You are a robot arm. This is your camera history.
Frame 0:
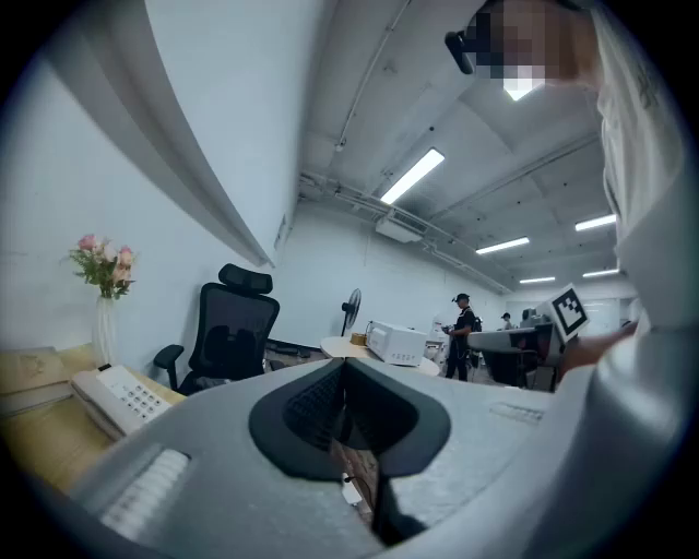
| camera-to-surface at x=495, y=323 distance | 4.82 m |
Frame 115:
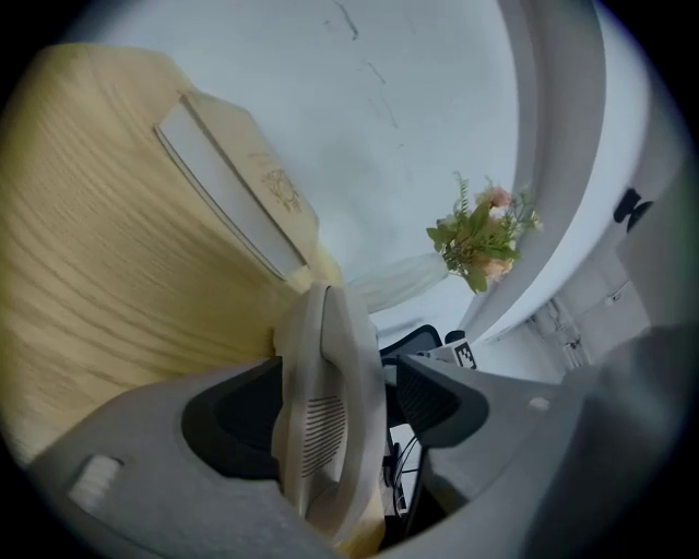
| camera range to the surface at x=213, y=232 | 0.12 m |
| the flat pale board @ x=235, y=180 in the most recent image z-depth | 0.11 m |
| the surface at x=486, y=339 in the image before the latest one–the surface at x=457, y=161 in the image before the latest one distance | 2.73 m |
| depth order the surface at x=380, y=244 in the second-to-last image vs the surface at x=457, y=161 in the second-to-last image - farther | The surface at x=380, y=244 in the second-to-last image |
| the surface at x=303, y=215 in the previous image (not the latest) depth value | 3.26 m |
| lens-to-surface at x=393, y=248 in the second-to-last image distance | 3.80 m |
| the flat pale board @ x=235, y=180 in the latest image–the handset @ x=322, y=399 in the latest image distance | 0.18 m |
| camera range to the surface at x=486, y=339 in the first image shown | 0.19 m |
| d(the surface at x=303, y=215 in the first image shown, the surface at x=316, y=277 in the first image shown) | 1.34 m |
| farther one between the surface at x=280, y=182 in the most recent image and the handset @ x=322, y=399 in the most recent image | The surface at x=280, y=182 in the most recent image |
